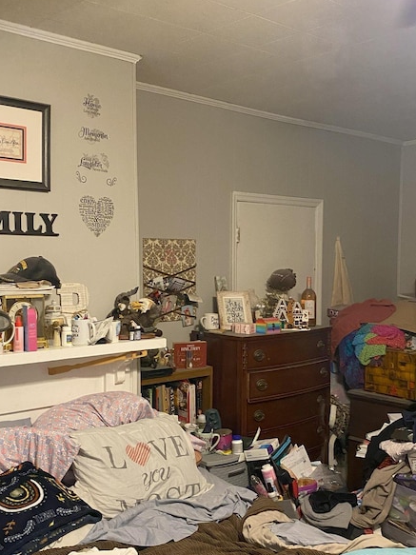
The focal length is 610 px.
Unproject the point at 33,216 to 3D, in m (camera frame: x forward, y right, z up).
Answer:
(2.79, -0.80, 0.28)

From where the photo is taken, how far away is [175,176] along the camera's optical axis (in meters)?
3.92

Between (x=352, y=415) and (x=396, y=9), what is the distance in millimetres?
2836

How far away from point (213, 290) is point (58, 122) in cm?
169

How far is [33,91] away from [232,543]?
2.12m

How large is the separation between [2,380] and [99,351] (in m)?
0.45

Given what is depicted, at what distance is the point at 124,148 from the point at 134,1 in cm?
80

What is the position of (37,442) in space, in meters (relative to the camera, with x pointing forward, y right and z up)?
(2.42, -0.70, -0.67)

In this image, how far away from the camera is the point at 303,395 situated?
161 inches

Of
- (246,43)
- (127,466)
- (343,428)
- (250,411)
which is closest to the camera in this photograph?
(127,466)

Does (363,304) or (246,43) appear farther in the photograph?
(363,304)

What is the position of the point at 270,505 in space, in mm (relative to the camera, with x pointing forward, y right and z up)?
(2496, 263, -952)

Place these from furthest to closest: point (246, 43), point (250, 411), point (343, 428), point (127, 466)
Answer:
point (343, 428)
point (250, 411)
point (246, 43)
point (127, 466)

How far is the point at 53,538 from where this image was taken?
2.08m

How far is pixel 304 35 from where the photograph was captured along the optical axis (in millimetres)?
2828

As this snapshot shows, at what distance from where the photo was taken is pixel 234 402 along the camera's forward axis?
12.4ft

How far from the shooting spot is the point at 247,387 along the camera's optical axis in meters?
3.76

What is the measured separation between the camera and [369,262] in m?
5.30

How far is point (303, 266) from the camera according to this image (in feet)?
15.6

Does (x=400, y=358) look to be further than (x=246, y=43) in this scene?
Yes

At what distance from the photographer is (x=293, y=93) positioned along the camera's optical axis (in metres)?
3.88

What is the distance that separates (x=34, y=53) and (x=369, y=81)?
6.22 ft

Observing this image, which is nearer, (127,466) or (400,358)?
(127,466)
